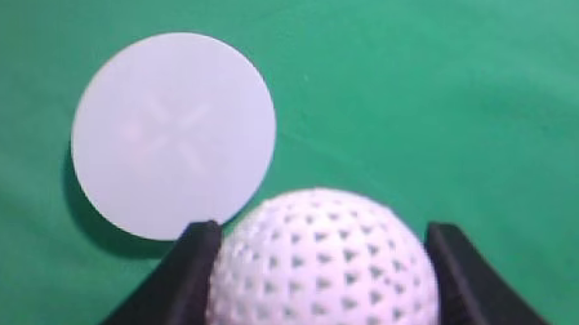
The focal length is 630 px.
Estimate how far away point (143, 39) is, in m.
0.387
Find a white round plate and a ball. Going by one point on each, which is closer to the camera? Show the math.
White round plate: pixel (174, 128), depth ≈ 36.1 cm
Ball: pixel (323, 308), depth ≈ 8.9 cm
Depths: 8.9 < 36.1
Answer: ball
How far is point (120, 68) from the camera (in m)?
0.373
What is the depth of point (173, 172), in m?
0.355
